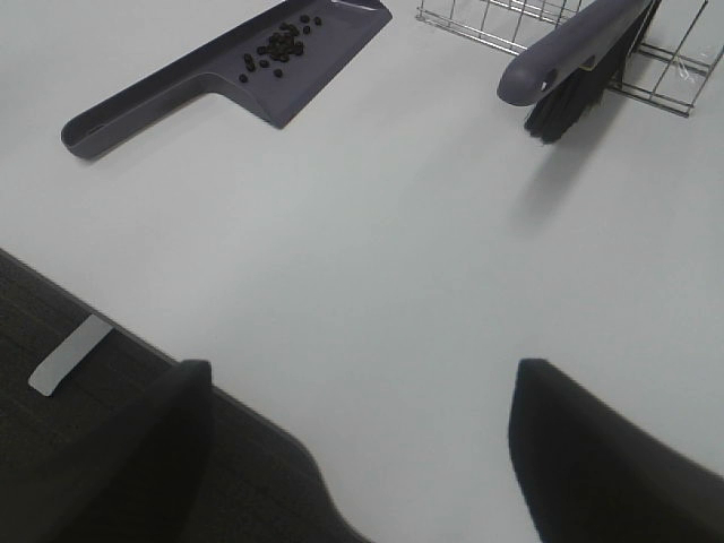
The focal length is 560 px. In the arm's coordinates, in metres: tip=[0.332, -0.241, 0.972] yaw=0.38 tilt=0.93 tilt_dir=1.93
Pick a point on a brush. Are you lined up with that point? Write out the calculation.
Brush: pixel (563, 74)
Where the gripper would land, going straight down: (342, 533)
Offset right in the image ≈ 0.143 m
Offset up in the image ≈ 0.263 m
Image right, in the arm's axes = (cos(yaw), sin(yaw)) = (cos(0.38), sin(0.38)) = (0.929, 0.371)
Image up, in the arm's axes = (-sin(yaw), cos(yaw)) = (-0.371, 0.929)
Move = offset right × image right + offset up × image up = 0.143 × (0.929, 0.371) + 0.263 × (-0.371, 0.929) = (0.035, 0.297) m
Target = tip + move = (0.332, -0.241) + (0.035, 0.297) = (0.367, 0.056) m
Length of the move = √(0.035² + 0.297²) = 0.299 m
Lined up (within 0.02 m)? 0.299 ≥ 0.02, so no
